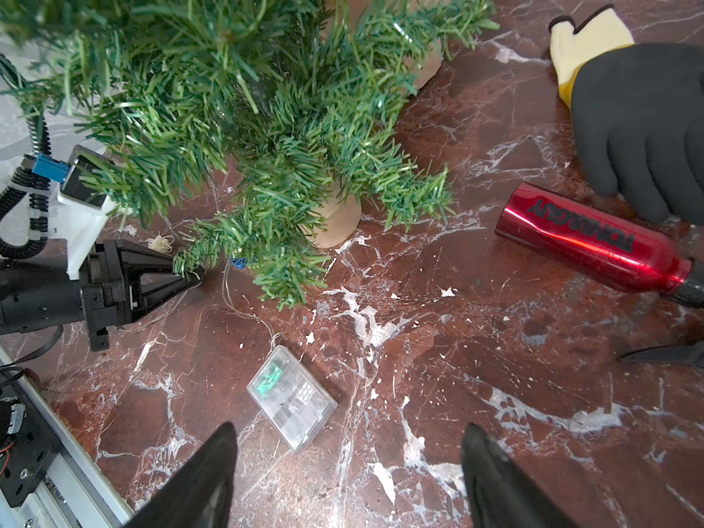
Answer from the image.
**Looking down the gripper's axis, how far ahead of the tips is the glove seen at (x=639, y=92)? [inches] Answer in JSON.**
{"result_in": 9.3}

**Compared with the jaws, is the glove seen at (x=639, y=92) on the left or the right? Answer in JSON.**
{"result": "right"}

